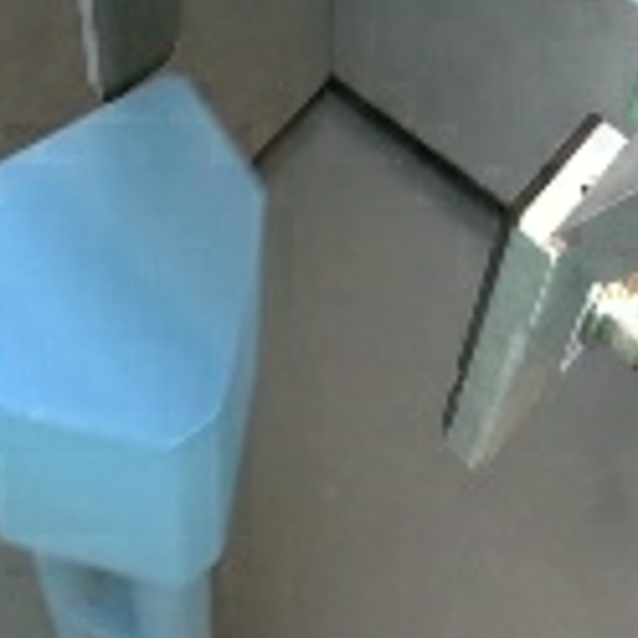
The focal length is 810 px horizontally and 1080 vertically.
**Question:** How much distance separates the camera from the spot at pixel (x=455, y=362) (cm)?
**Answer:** 32.8 cm

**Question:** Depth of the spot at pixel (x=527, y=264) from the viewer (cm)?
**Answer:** 11.4 cm

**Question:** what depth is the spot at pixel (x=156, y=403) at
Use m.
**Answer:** 0.128 m

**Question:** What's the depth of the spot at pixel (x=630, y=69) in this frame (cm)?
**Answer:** 33.5 cm

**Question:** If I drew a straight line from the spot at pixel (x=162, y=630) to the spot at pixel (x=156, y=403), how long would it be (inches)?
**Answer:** 3.0 in

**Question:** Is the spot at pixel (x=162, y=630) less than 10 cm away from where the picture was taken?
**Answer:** no

